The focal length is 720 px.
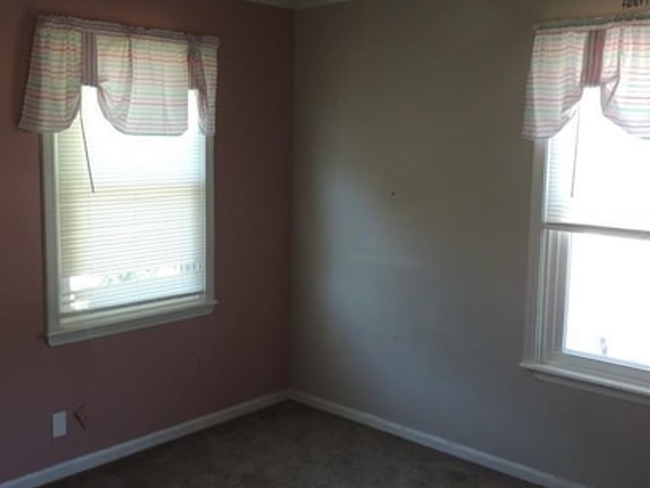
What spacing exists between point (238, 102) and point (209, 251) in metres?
0.85

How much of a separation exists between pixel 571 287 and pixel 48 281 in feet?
7.93

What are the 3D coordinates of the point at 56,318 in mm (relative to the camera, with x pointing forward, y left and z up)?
(3304, 1259, -348)

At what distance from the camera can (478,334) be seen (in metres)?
3.70

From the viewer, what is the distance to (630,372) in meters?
3.28

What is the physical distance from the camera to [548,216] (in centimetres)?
342

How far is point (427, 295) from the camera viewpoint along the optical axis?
3.87 m

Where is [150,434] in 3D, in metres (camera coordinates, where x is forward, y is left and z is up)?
(3.80, 0.93, -1.02)

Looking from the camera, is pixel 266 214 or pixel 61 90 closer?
pixel 61 90

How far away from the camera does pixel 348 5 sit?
4.01m

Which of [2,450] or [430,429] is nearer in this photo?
[2,450]

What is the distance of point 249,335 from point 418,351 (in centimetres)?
102

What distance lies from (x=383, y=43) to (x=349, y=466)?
2.23 meters

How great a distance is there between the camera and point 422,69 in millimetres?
3750

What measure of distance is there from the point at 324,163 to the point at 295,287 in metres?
0.81

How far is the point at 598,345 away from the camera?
338 centimetres

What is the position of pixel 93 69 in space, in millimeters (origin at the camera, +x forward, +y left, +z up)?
(3225, 1065, 801)

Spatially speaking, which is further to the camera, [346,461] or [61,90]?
[346,461]

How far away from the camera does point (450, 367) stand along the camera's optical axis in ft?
12.6

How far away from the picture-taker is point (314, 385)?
14.7ft

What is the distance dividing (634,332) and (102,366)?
2.49 m
